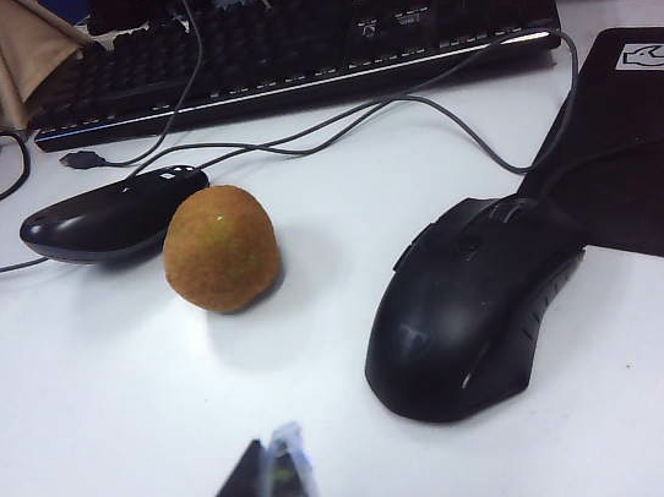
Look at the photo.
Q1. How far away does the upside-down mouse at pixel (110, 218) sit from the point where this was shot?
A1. 31.3 cm

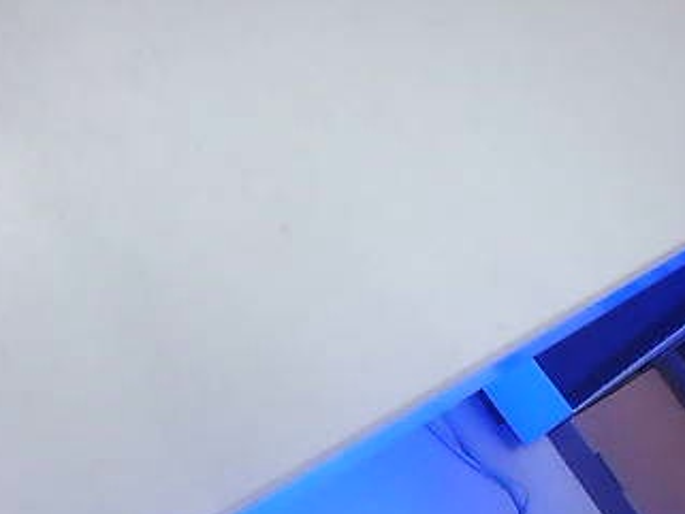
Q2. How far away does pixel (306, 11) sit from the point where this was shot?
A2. 23.5 cm

